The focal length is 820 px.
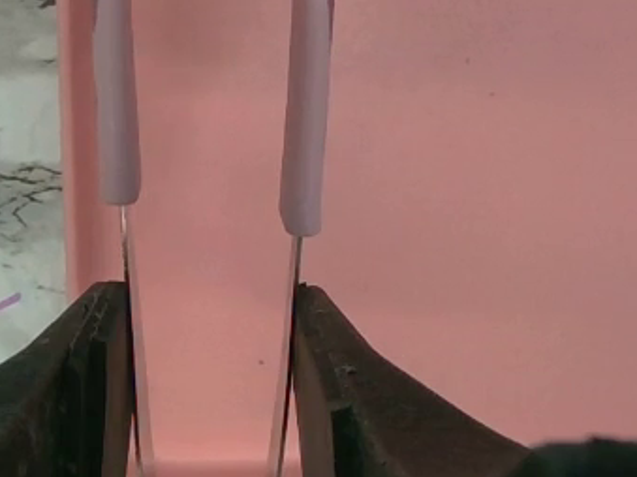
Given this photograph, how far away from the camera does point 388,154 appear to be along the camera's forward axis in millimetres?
211

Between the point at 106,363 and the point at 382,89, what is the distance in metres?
0.11

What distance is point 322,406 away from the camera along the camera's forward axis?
9.3cm

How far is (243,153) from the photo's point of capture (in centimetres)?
20.3

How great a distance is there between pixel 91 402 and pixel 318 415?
0.03 metres

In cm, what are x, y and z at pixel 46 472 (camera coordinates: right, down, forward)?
(-2.7, 2.3, 7.8)

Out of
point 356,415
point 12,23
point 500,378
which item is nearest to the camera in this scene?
point 356,415

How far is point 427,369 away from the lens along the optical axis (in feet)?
0.86

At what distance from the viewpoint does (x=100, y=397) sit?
105mm

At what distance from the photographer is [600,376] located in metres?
0.28

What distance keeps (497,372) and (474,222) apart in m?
0.06

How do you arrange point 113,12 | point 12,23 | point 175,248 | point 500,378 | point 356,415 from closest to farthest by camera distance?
point 356,415 < point 113,12 < point 12,23 < point 175,248 < point 500,378

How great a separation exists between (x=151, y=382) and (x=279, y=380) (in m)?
0.04

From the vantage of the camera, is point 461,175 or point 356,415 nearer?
point 356,415

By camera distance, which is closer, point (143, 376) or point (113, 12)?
point (113, 12)

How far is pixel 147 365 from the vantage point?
23.9 centimetres

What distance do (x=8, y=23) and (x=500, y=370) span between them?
0.18 meters

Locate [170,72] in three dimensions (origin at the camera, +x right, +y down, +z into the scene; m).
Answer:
(-0.035, -0.039, 0.186)

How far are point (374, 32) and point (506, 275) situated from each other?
8.9 centimetres

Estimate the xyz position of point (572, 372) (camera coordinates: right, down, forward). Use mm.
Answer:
(81, 43, 273)

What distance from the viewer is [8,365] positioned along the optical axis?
100mm

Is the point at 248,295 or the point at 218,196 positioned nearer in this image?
the point at 218,196

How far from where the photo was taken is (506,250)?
0.24 m
